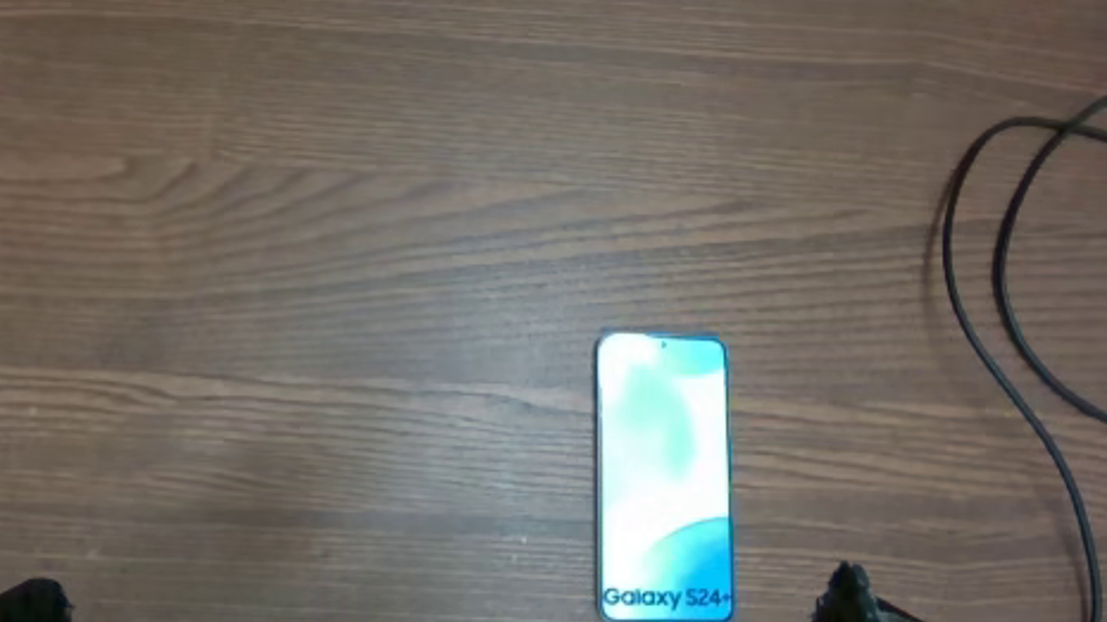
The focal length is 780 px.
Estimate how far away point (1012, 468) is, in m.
0.459
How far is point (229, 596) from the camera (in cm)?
40.9
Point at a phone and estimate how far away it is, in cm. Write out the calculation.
Position in the image: (660, 372)
Endpoints: (661, 334), (667, 619)
Apparent size = sqrt((667 - 661)**2 + (619 - 334)**2) = 285 px
Actual size ~ 15.8 cm
Depth = focal length * actual size / apparent size = 780 * 15.8 / 285 = 43.2 cm
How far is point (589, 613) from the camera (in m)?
0.424
